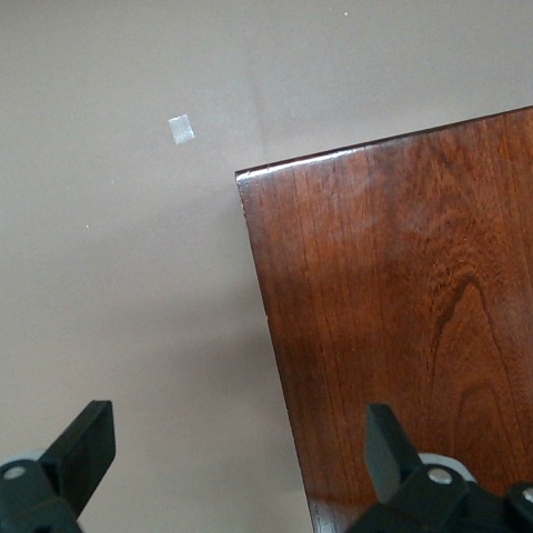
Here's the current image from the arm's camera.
Do we move right or left to line up with the small white label?
A: left B: right
A
In the approach direction, what's the distance between the fingertips and the small white label?
A: 0.368 m B: 0.608 m
A
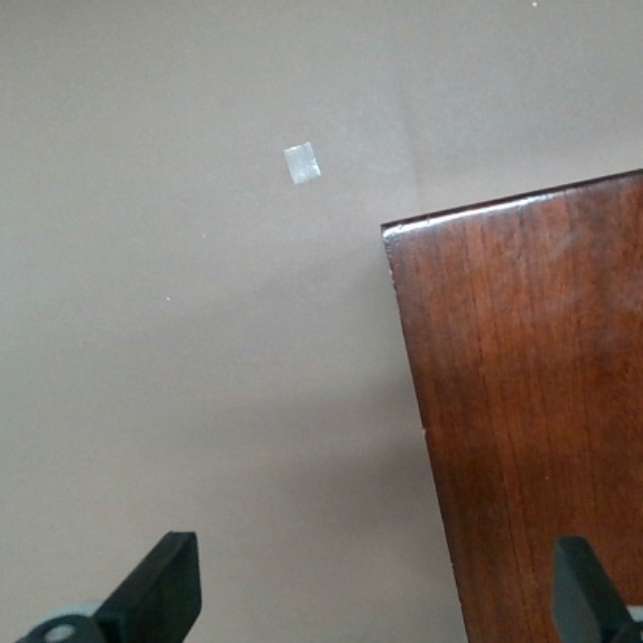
Do we move right or left to line up with the small white label @ (300, 156)?
A: left B: right
A
In the approach direction, what's the distance between the fingertips and the small white label @ (300, 156)?
A: 0.367 m B: 0.650 m
A
